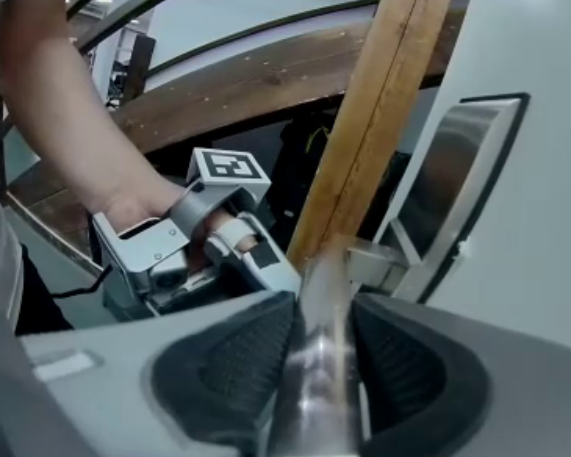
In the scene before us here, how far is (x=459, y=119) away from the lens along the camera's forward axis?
0.361 feet

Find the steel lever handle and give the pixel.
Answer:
[318, 388]

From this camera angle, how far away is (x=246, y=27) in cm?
148.1

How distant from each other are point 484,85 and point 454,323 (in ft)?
0.443

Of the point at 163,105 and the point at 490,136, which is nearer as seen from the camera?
the point at 490,136

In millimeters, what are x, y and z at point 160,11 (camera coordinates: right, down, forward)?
(-1260, -1884, 1525)

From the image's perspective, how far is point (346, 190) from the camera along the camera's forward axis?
1.736 ft

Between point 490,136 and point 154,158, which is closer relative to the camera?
point 490,136

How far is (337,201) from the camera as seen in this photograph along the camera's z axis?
546mm

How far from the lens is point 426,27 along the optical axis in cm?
32.4

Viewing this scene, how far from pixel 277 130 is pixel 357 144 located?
0.861 meters

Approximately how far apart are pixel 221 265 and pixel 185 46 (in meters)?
2.276

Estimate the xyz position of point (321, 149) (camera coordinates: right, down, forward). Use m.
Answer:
(0.157, -0.350, 1.003)

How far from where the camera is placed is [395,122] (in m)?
0.437

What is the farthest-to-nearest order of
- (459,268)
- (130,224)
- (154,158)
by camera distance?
(154,158)
(130,224)
(459,268)

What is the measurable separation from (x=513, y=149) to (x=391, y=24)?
1.594 feet

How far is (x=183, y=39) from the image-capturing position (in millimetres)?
1601

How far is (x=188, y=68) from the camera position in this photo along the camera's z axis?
1.721 meters
